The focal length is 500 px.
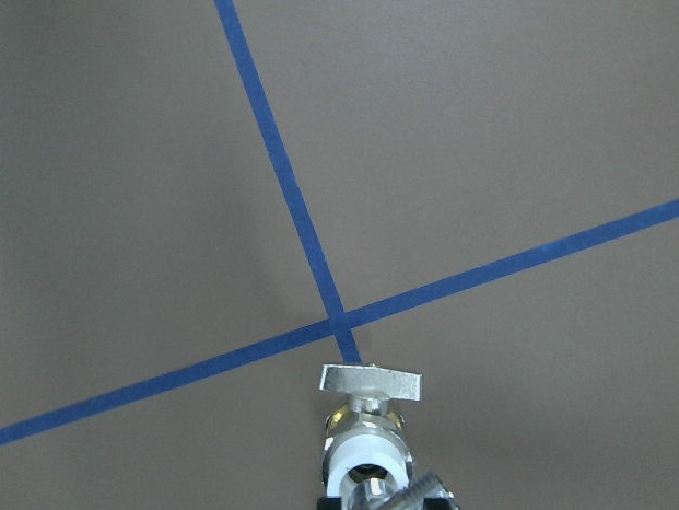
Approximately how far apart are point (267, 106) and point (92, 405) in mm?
206

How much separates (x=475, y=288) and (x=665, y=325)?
0.111 m

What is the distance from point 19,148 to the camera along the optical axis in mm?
298

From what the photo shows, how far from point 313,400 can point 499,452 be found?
113 mm

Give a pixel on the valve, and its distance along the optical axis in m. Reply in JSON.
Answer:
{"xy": [366, 440], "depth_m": 0.209}

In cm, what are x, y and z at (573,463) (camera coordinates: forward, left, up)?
(29.4, -13.6, -12.1)

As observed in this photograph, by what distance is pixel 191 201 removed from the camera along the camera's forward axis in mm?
296

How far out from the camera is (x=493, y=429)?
0.295 metres

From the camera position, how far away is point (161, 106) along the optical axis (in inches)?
11.60

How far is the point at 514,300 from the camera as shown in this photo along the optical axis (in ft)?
0.957

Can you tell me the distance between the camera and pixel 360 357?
0.296m

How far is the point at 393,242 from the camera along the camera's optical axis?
11.53 inches

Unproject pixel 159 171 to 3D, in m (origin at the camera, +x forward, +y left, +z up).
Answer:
(0.296, 0.106, 0.049)

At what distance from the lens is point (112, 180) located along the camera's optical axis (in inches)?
11.69

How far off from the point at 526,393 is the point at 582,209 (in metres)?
0.111
